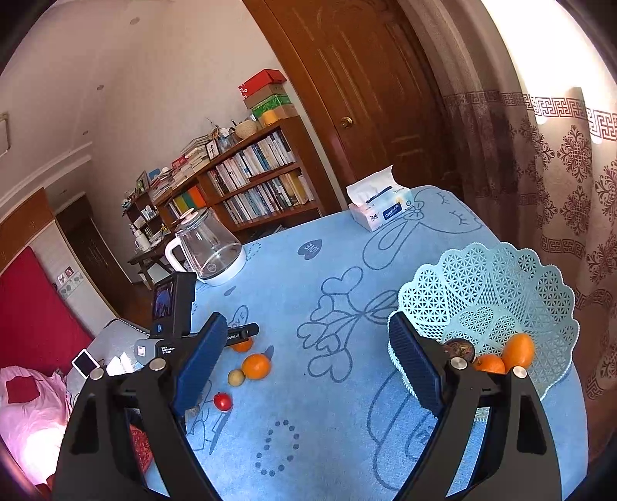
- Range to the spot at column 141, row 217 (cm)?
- 249 cm
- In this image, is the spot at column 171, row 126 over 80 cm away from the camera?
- yes
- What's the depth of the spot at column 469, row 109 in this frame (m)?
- 0.62 m
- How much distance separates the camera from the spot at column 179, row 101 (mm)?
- 1442 mm
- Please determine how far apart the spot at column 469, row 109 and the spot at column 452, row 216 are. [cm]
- 62 cm
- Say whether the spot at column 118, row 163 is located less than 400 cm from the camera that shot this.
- yes
